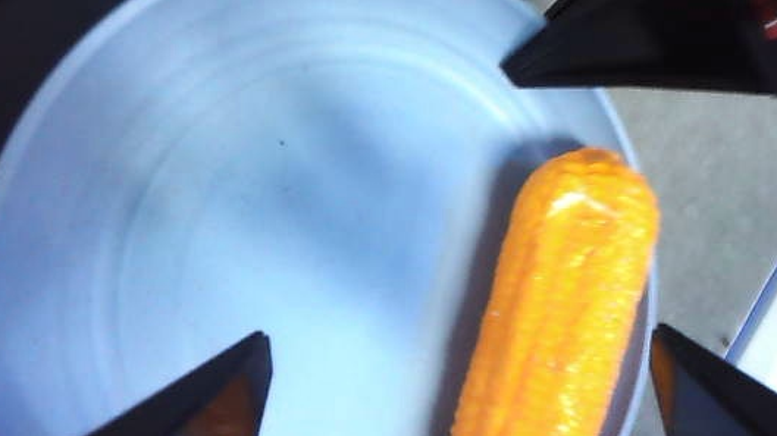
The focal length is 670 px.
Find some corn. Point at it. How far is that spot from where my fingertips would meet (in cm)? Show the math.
Where the fingertips would meet: pixel (469, 345), depth ≈ 12.3 cm
Corn: pixel (558, 333), depth ≈ 21.9 cm
Ahead = object depth − fingertip depth = 21.9 − 12.3 = 9.6 cm
Right of the fingertips ≈ 3.0 cm
Down from the fingertips ≈ 1.9 cm
Total distance = √(ahead² + right² + down²) = √(9.6² + 3.0² + 1.9²) = 10.2 cm
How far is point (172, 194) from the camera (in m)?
0.21
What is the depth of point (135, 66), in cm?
19.3
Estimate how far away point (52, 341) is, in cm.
18.0
